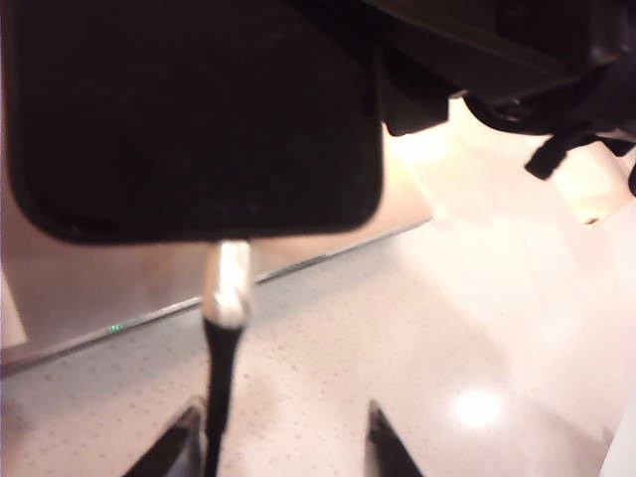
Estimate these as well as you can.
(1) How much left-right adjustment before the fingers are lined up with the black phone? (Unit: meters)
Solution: 0.02 left
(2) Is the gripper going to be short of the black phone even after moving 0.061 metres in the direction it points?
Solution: no
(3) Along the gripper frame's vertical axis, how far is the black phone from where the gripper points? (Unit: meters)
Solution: 0.06 up
